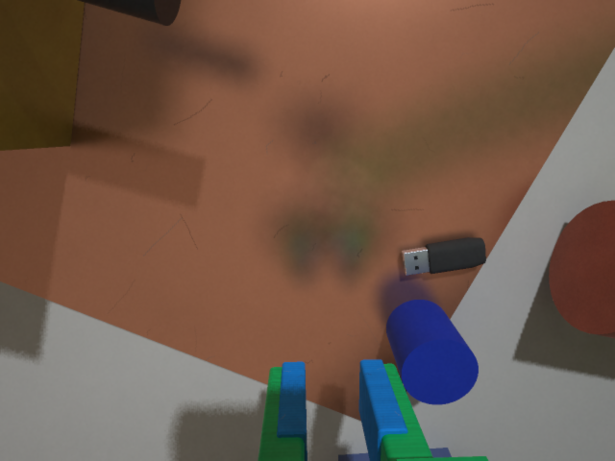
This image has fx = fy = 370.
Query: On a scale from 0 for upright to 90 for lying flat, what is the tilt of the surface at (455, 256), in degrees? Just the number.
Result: 90
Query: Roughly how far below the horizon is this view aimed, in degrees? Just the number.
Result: 75
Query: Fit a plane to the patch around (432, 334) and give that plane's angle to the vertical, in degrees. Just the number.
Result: 0
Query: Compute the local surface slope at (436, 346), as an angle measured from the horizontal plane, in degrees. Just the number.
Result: 0
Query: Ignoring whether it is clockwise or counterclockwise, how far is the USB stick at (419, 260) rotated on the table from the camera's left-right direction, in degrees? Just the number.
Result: 10
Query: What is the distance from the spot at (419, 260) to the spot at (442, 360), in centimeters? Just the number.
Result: 4.7
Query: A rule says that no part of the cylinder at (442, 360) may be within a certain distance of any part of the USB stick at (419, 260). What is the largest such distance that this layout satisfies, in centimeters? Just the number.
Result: 1.7
